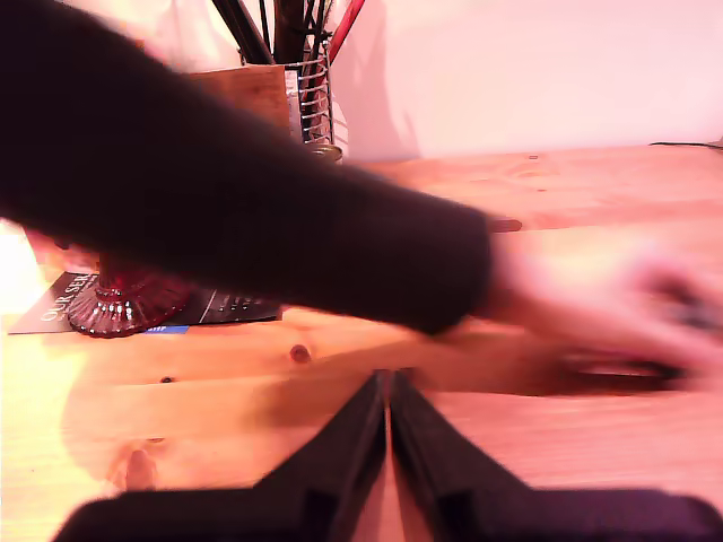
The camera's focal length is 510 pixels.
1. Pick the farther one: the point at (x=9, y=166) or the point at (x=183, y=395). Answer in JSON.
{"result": "point at (x=183, y=395)"}
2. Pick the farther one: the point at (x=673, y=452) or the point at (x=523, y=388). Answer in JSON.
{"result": "point at (x=523, y=388)"}
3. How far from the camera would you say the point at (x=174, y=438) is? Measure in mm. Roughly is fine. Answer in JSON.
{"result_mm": 305}
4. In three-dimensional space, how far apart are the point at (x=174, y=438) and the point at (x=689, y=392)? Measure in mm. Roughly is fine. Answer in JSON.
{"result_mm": 312}
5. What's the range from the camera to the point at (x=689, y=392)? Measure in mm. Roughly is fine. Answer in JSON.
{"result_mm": 313}
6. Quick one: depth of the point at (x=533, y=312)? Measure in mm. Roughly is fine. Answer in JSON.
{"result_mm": 273}
